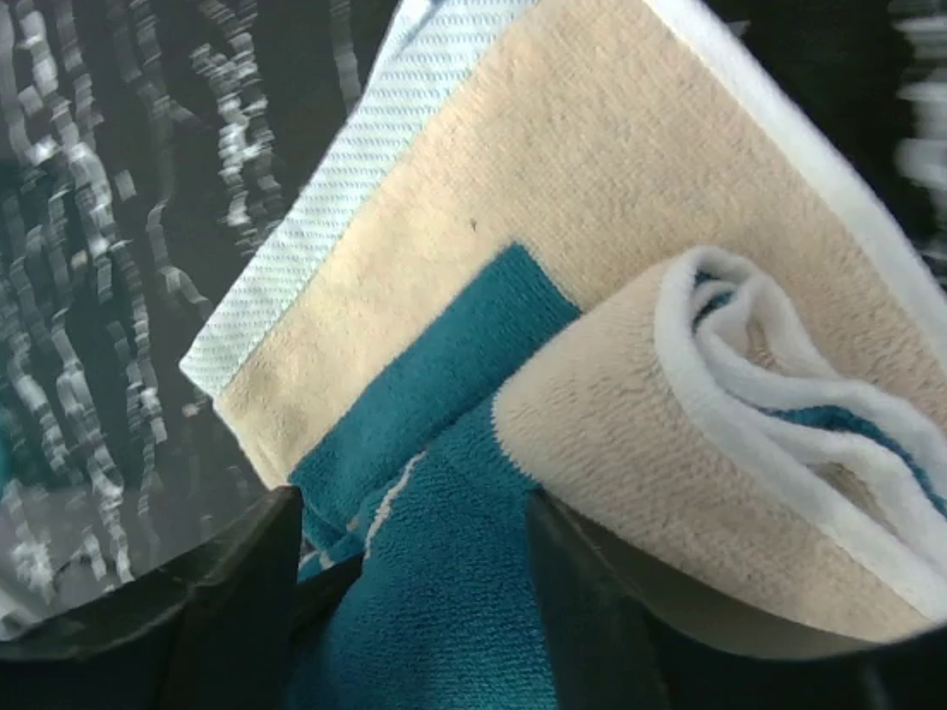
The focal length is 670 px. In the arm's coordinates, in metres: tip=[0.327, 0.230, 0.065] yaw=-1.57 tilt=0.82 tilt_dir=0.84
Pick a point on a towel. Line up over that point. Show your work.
Towel: at (474, 336)
Going straight down, the gripper lands at: (425, 497)
Gap right in the image ≈ -0.006 m (measured in the arm's xy plane; from this camera angle, the point appears right of the landing spot)
Gap up in the image ≈ 0.030 m
Image right, in the arm's axes = (cos(yaw), sin(yaw)) = (cos(-1.57), sin(-1.57)) = (0.001, -1.000)
Image up, in the arm's axes = (-sin(yaw), cos(yaw)) = (1.000, 0.001)
Move = gap right · image right + gap up · image up = -0.006 · (0.001, -1.000) + 0.030 · (1.000, 0.001) = (0.030, 0.006) m
Target = tip + move = (0.327, 0.230) + (0.030, 0.006) = (0.357, 0.236) m
Distance to move = √(0.030² + 0.006²) = 0.031 m
Lined up already (within 0.02 m)? 0.031 ≥ 0.02, so no
